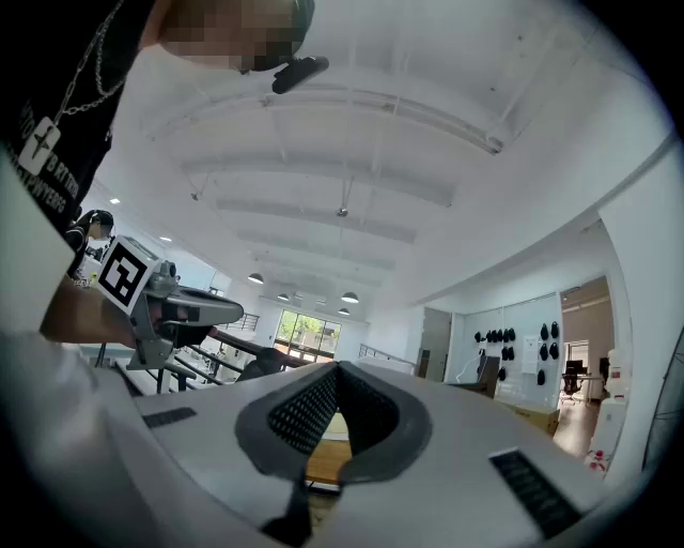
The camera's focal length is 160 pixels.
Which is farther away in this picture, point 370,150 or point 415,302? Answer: point 415,302
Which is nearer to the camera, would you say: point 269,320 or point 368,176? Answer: point 368,176
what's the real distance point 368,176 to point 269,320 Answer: 18.8 ft
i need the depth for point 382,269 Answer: 15.9 ft
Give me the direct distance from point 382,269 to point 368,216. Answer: 6.4 ft
